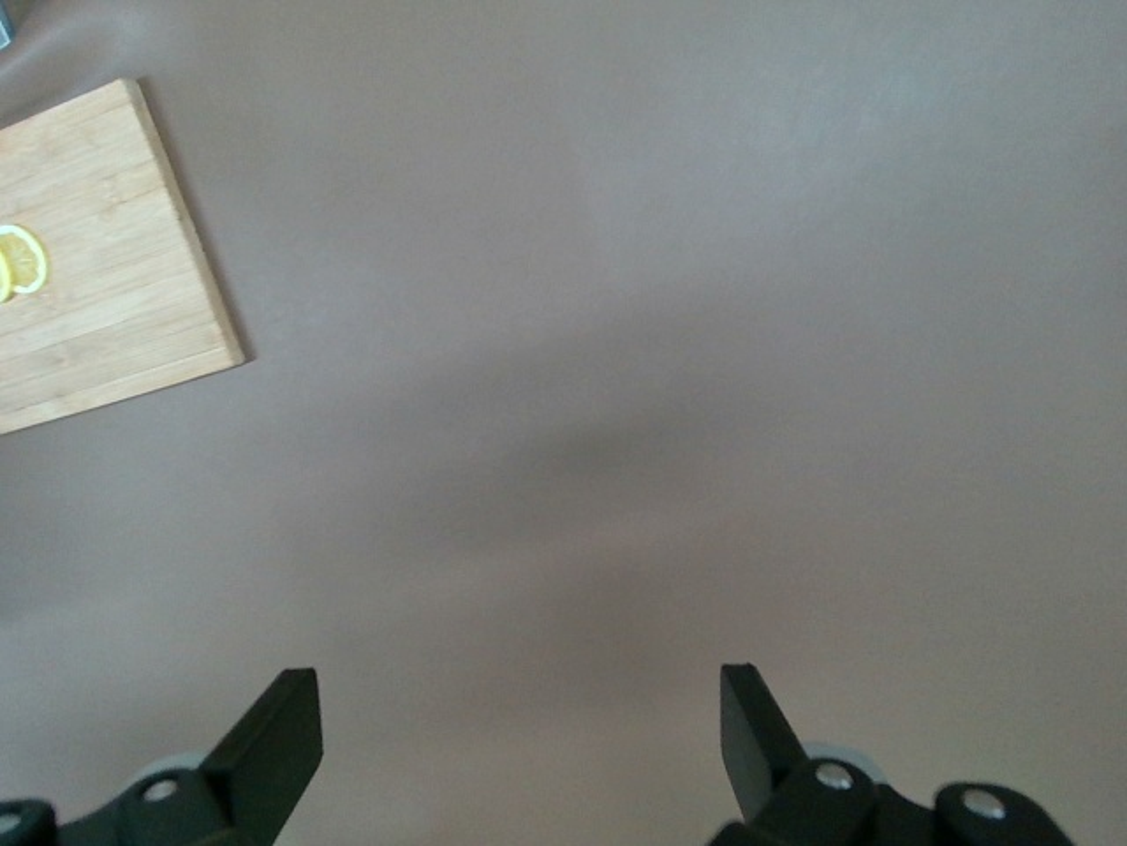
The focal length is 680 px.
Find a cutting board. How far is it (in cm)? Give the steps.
Pixel: (127, 321)
Endpoints: (39, 115), (123, 399)
Span in the image = √((123 - 39)² + (399 - 115)²) = 296 px
Real span ≈ 24.2 cm
Distance from the camera = focal length × real span / span in the image = 680 × 24.2 / 296 = 55.6 cm
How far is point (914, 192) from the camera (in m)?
0.457
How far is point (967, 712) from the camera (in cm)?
55.0
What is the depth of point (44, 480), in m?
0.678
